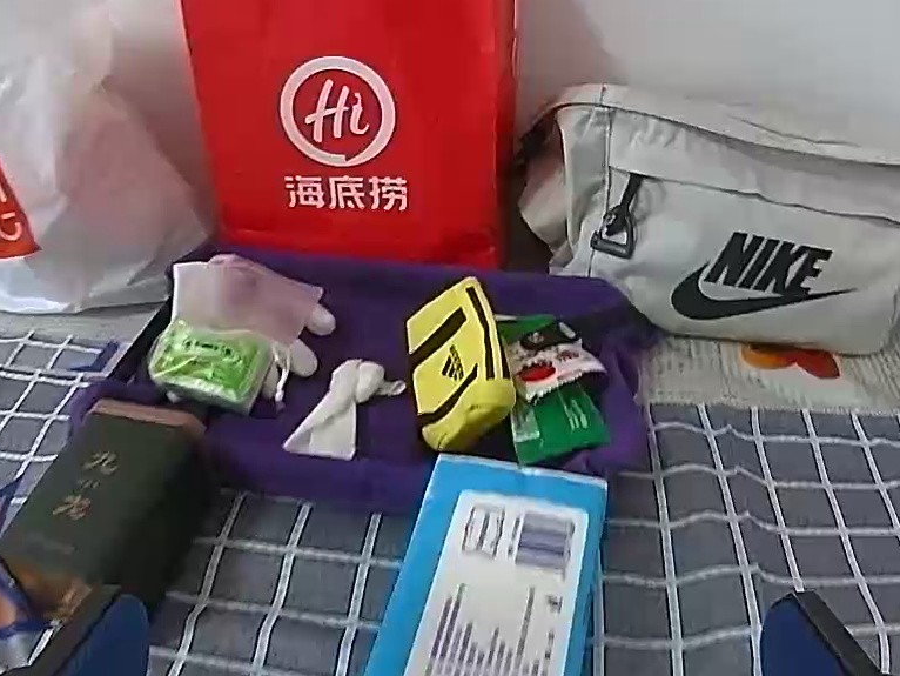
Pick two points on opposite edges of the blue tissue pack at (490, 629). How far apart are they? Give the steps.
Real size ~ 9.1 cm
Endpoints: (384, 612), (590, 646)
Apparent size = sqrt((590 - 384)**2 + (646 - 612)**2) = 209 px
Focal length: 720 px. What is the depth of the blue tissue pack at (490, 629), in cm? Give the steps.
Distance = focal length * real size / apparent size = 720 * 9.1 / 209 = 31.3 cm
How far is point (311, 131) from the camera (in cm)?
49.7
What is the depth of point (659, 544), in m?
0.40
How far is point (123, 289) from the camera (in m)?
0.54
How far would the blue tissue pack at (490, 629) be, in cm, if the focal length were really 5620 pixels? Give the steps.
Distance = focal length * real size / apparent size = 5620 * 9.1 / 209 = 244.7 cm
